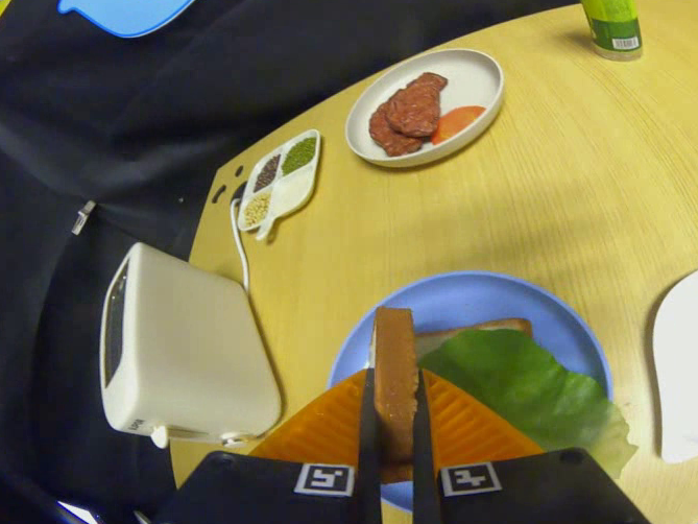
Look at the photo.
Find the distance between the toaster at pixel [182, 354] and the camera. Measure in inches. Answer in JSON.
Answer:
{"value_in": 9.5}
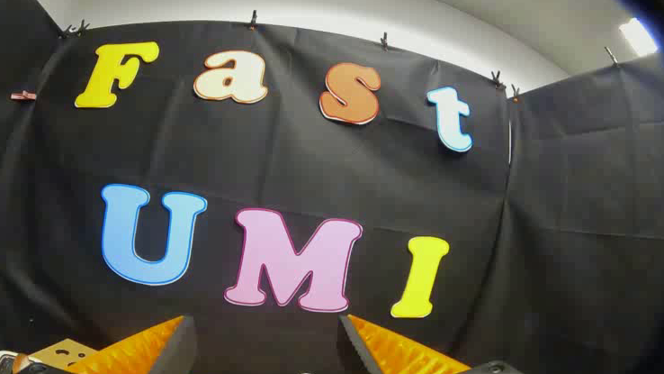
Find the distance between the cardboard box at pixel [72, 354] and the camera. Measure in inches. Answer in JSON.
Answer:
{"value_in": 19.1}
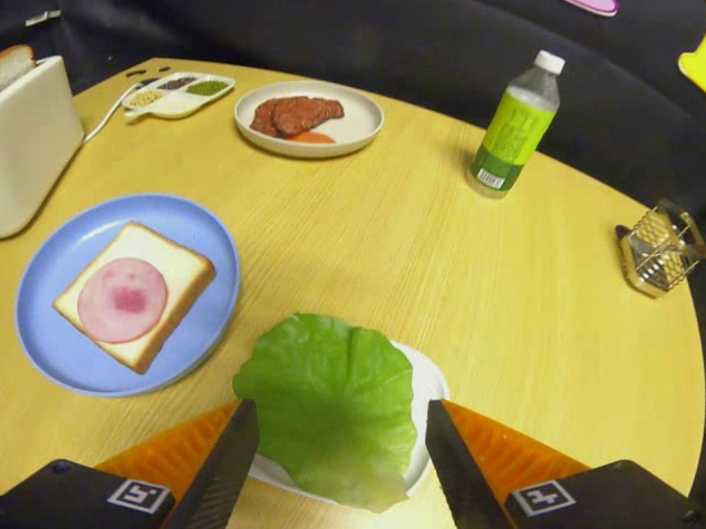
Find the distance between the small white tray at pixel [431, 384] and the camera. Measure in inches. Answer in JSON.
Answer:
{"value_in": 10.2}
